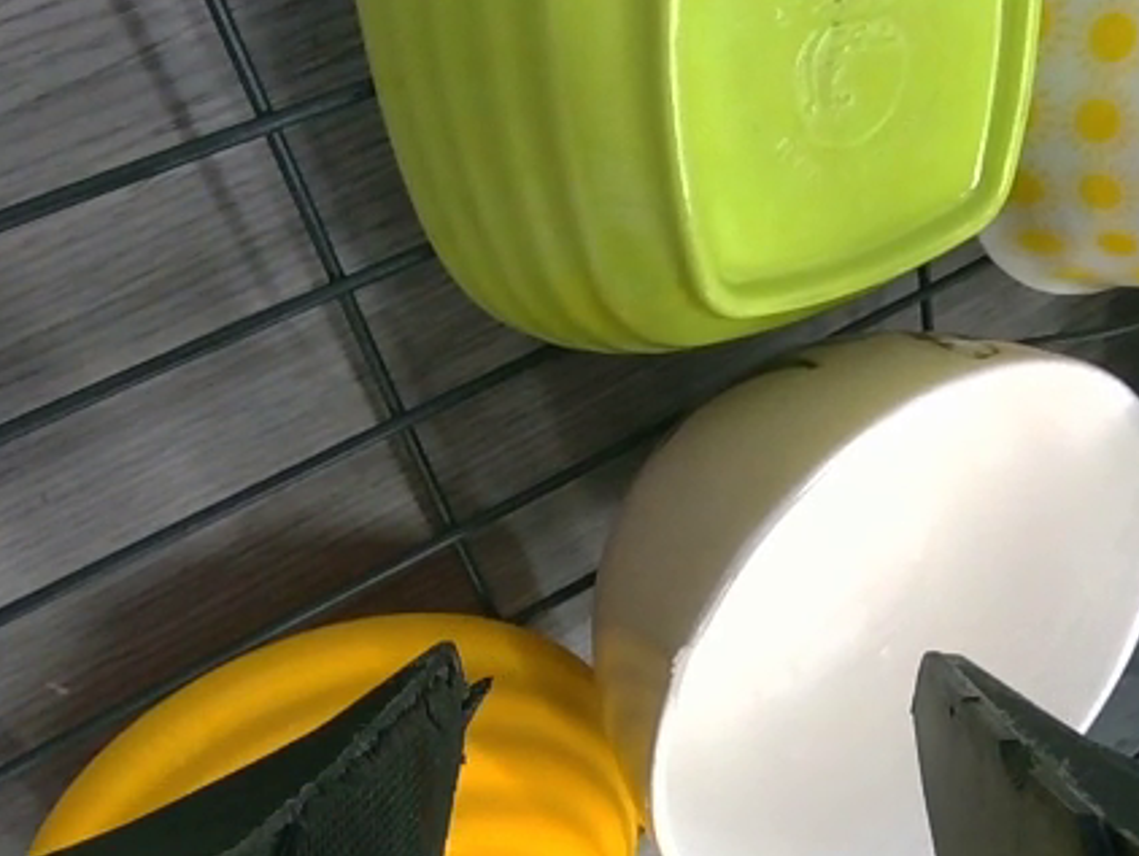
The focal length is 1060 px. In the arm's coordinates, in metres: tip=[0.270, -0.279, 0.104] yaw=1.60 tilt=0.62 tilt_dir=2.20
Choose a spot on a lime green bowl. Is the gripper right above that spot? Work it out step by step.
Lime green bowl: pixel (695, 109)
Where the gripper would land: (673, 634)
Offset right in the image ≈ 0.010 m
Offset up in the image ≈ 0.070 m
Image right, in the arm's axes = (cos(yaw), sin(yaw)) = (cos(1.60), sin(1.60)) = (-0.029, 1.000)
Image up, in the arm's axes = (-sin(yaw), cos(yaw)) = (-1.000, -0.029)
Move = offset right × image right + offset up × image up = 0.010 × (-0.029, 1.000) + 0.070 × (-1.000, -0.029) = (-0.070, 0.008) m
Target = tip + move = (0.270, -0.279) + (-0.070, 0.008) = (0.200, -0.271) m
Length of the move = √((-0.070)² + 0.008²) = 0.070 m
Lined up (within 0.02 m)? 0.070 ≥ 0.02, so no
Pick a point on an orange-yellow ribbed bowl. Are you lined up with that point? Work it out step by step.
Orange-yellow ribbed bowl: pixel (543, 822)
Where the gripper would land: (673, 634)
Offset right in the image ≈ -0.014 m
Offset up in the image ≈ -0.054 m
Image right, in the arm's axes = (cos(yaw), sin(yaw)) = (cos(1.60), sin(1.60)) = (-0.029, 1.000)
Image up, in the arm's axes = (-sin(yaw), cos(yaw)) = (-1.000, -0.029)
Move = offset right × image right + offset up × image up = -0.014 × (-0.029, 1.000) + (-0.054) × (-1.000, -0.029) = (0.054, -0.012) m
Target = tip + move = (0.270, -0.279) + (0.054, -0.012) = (0.324, -0.291) m
Length of the move = √(0.054² + (-0.012)²) = 0.055 m
Lined up (within 0.02 m)? 0.055 ≥ 0.02, so no
